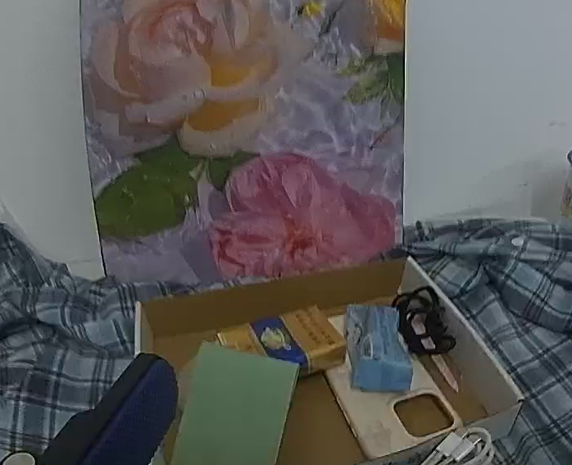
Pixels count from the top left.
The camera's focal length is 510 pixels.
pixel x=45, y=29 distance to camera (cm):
39.8
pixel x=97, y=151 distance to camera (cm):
42.8
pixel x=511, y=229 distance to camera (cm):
48.4
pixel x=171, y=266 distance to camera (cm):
46.7
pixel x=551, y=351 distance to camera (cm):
36.9
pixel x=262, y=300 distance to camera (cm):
41.3
